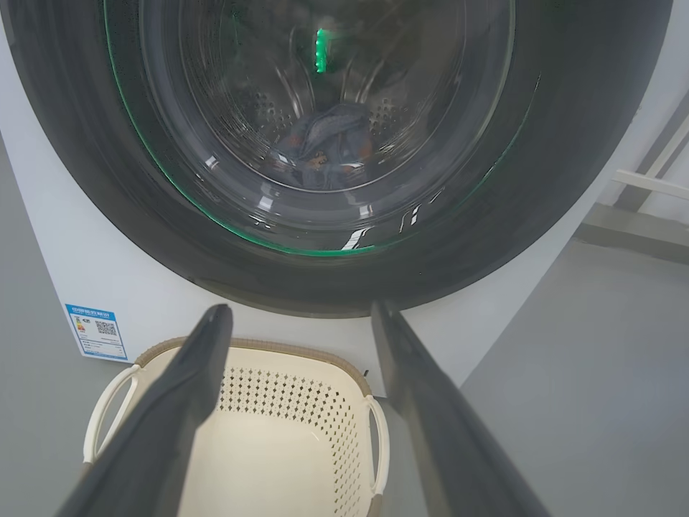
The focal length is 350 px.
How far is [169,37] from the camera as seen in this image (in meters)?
0.270

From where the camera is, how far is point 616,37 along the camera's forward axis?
23.9cm

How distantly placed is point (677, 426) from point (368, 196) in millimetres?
778

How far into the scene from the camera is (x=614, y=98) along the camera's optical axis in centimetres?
25.7

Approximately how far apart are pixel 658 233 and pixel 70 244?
1.691 meters

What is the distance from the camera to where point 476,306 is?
1.458 ft

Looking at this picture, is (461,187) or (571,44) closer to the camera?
(571,44)

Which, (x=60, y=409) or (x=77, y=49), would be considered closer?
(x=77, y=49)

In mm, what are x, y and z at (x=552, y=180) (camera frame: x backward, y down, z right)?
(-298, -63, 168)

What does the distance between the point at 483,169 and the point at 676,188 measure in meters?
1.375

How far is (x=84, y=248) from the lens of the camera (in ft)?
1.218

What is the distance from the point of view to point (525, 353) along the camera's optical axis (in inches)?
29.86

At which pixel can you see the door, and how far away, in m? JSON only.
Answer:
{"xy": [103, 172], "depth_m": 0.291}

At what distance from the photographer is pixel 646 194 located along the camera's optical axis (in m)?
1.311

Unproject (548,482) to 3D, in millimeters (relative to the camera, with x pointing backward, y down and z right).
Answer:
(-539, 330, 300)

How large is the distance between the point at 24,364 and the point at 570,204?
28.47 inches

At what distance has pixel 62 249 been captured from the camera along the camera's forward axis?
371 millimetres

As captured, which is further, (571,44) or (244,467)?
(244,467)
